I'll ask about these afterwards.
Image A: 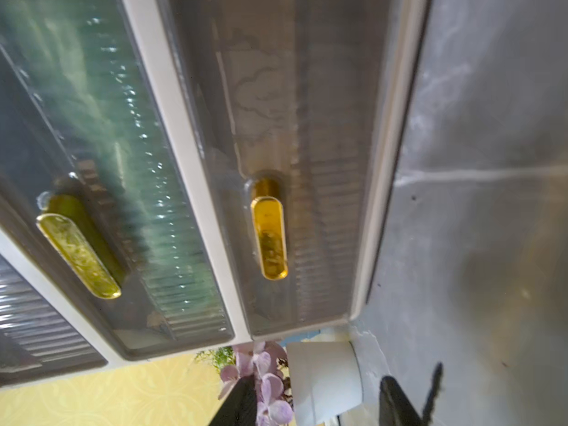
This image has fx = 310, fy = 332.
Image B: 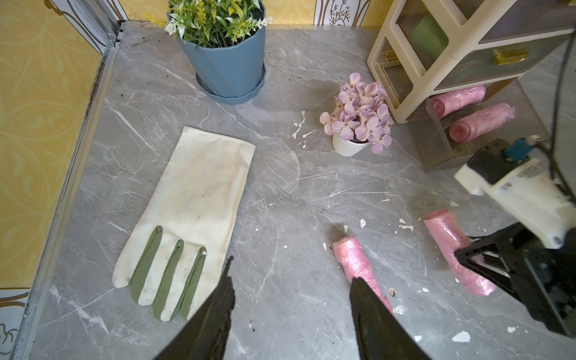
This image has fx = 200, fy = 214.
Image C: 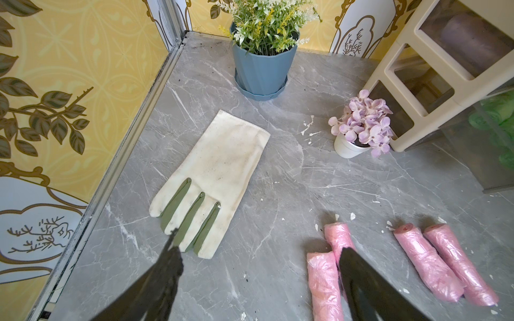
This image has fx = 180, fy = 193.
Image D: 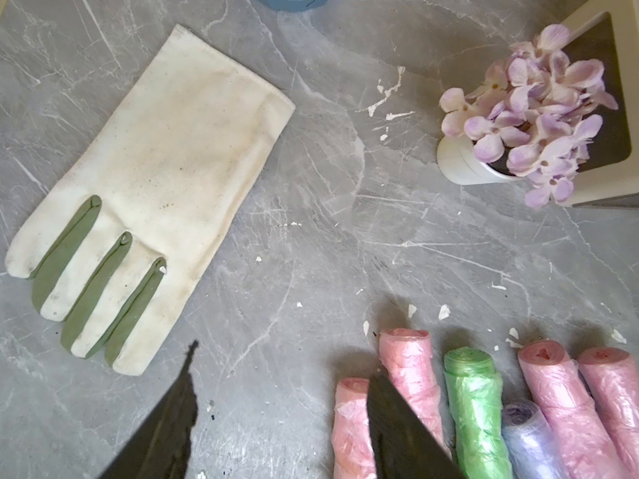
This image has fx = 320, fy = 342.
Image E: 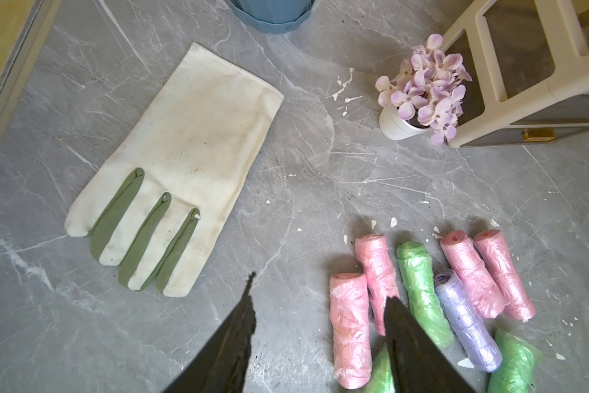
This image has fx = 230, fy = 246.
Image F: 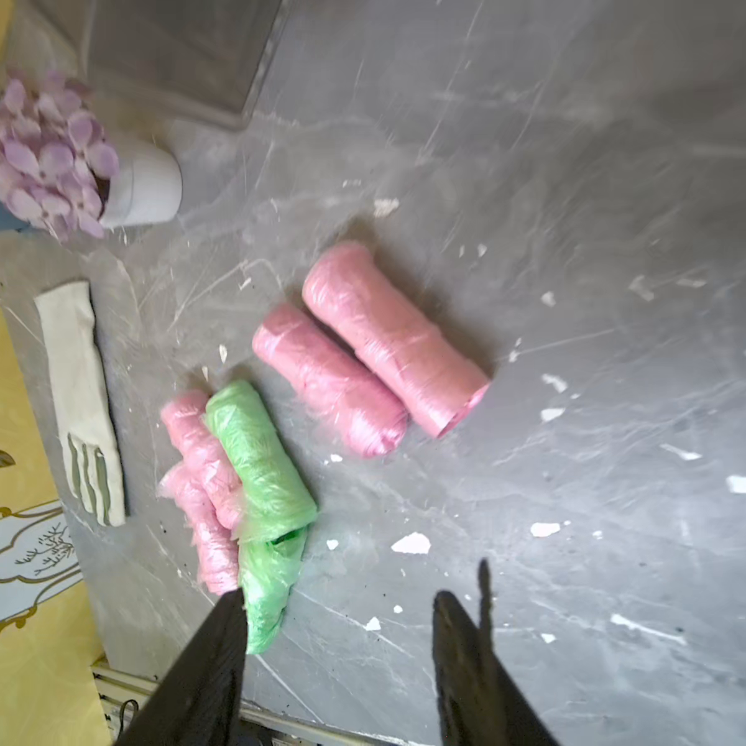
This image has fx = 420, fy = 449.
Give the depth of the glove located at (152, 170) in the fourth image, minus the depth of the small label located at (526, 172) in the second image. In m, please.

0.093 metres

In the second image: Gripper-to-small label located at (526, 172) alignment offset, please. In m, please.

Right 0.207 metres, then up 0.010 metres

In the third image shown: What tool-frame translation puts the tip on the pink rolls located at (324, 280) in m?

Right 0.094 metres, then down 0.177 metres, then forward 0.092 metres

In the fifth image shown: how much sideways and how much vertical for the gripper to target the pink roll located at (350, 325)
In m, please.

Right 0.035 metres, then down 0.154 metres

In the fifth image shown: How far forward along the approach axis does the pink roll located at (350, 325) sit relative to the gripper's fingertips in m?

0.092 metres

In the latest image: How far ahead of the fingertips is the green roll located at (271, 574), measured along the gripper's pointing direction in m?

0.127 metres

